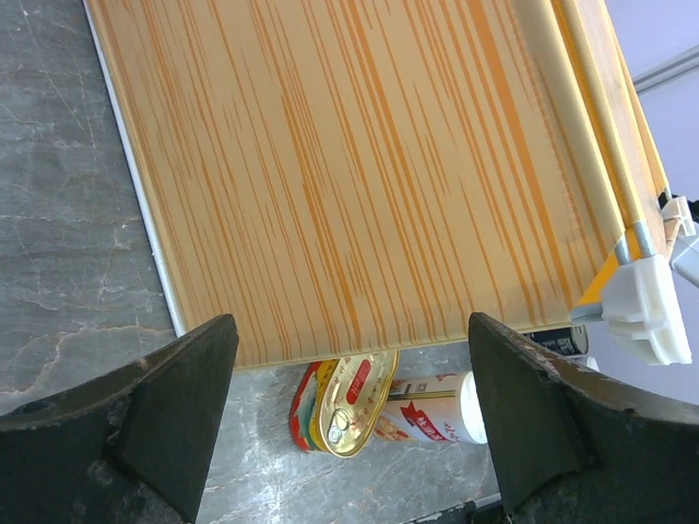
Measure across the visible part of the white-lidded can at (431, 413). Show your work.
Actual span ≈ 6.2 cm
Endpoints: (430, 441), (433, 376)
Span in pixels = √((433 − 430)² + (441 − 376)²) = 65 px
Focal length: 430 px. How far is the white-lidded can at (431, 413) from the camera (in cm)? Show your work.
Depth = focal length × actual span ÷ span in pixels = 430 × 6.2 ÷ 65 = 41.0 cm
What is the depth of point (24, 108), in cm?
29.7
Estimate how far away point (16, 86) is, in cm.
29.7
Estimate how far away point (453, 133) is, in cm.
17.2
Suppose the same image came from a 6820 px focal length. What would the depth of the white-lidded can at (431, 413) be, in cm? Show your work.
Depth = focal length × actual span ÷ span in pixels = 6820 × 6.2 ÷ 65 = 650.5 cm
